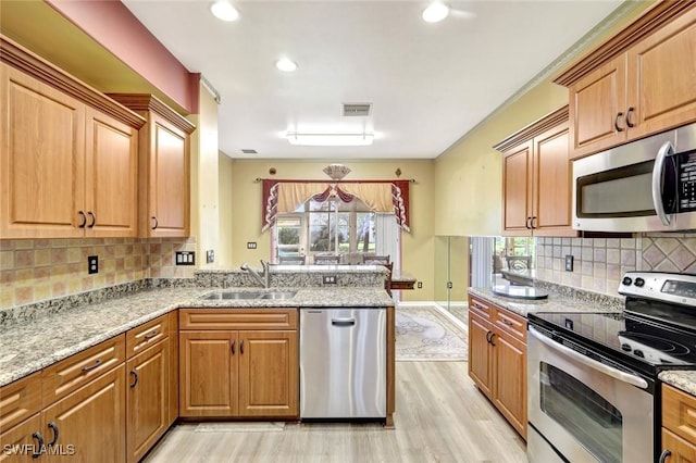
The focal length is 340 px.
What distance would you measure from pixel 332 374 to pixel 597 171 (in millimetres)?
2062

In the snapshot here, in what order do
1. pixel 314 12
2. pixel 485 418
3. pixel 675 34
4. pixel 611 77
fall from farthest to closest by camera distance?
1. pixel 485 418
2. pixel 314 12
3. pixel 611 77
4. pixel 675 34

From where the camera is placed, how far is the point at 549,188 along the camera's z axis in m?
2.33

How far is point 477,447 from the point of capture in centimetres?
224

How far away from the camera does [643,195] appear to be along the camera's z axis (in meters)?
1.54

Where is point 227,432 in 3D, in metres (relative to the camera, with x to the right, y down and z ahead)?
(-0.85, 1.42, 2.39)

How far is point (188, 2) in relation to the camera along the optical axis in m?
2.06

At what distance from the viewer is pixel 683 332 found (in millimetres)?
1599

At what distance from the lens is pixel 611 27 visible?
2184 millimetres

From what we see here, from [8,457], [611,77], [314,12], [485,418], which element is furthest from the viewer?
[485,418]

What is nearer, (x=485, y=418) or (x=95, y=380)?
(x=95, y=380)

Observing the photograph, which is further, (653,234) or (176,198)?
(176,198)

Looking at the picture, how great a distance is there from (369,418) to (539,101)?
9.70 ft

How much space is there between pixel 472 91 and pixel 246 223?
450cm

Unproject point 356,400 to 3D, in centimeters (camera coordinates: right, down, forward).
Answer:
(6, 121, 243)

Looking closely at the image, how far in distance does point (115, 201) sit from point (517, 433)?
10.2 feet

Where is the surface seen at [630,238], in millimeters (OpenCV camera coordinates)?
(1729, 43, 2078)

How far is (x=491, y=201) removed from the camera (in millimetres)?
3984

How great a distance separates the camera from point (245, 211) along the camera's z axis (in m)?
6.32

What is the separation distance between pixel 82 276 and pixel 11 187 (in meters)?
0.99

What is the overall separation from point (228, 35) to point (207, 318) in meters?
2.00

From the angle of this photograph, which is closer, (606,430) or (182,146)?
(606,430)

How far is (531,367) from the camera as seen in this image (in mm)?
1993
